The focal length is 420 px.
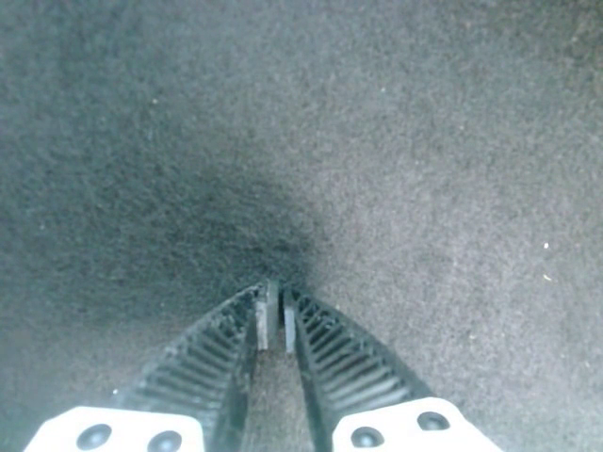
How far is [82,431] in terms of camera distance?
0.237ft

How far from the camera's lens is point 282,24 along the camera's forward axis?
5.01 inches

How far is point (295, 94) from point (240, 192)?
1.39 inches

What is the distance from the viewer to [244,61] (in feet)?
0.425

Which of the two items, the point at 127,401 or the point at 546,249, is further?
the point at 546,249

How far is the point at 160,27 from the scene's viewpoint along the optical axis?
12.4 cm

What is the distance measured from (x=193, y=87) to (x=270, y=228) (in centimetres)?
5.0

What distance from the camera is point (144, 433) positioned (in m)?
0.072

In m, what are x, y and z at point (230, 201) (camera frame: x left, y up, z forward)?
(0.026, 0.008, 0.137)

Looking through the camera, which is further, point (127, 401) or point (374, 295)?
point (374, 295)

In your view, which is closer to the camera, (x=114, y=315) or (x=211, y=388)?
(x=211, y=388)

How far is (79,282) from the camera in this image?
0.136 metres

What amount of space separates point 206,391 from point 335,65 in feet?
0.325

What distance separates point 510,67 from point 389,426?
0.115 metres

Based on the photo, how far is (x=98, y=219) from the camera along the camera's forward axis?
5.31 inches

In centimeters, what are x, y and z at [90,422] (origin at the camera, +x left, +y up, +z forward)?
(3.8, -3.4, 7.4)

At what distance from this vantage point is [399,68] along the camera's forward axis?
133 mm

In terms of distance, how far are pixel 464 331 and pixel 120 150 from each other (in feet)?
0.417

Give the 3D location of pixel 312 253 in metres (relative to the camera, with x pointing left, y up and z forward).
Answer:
(-0.001, -0.009, 0.140)

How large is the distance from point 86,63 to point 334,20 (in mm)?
74

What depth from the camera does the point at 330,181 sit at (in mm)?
137
